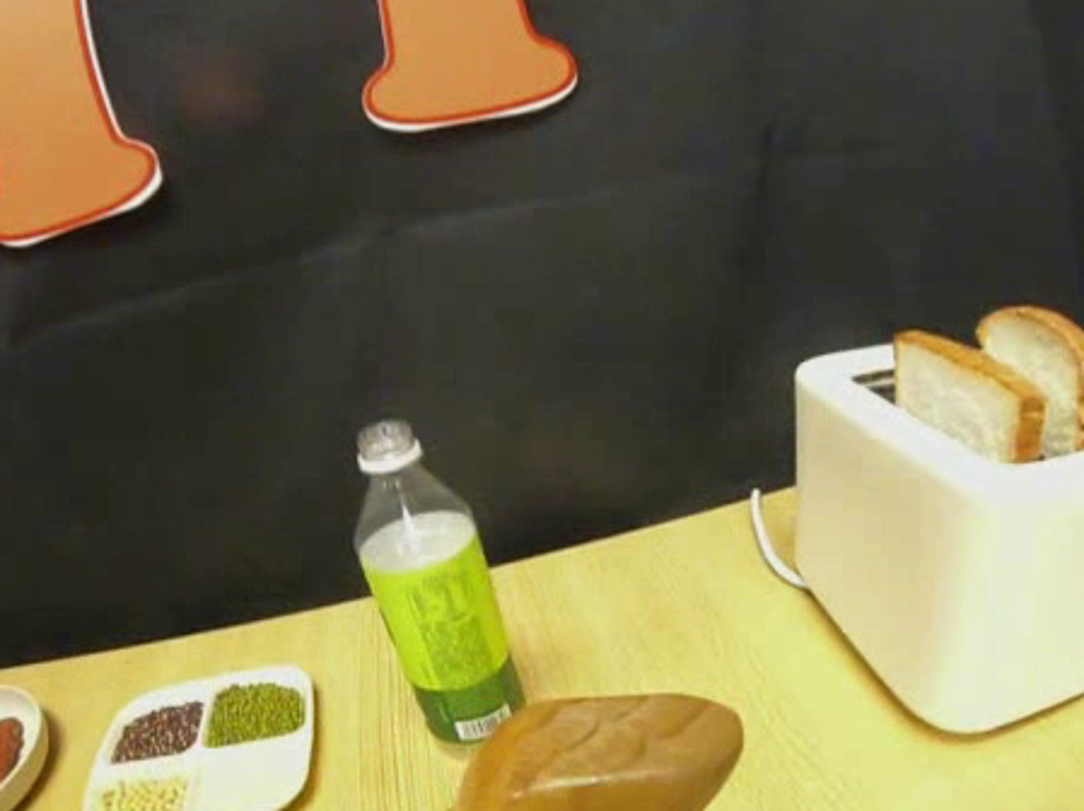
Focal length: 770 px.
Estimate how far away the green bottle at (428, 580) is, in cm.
37.8
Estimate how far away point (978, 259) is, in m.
0.592
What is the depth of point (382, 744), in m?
0.437
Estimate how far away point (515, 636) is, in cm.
52.0
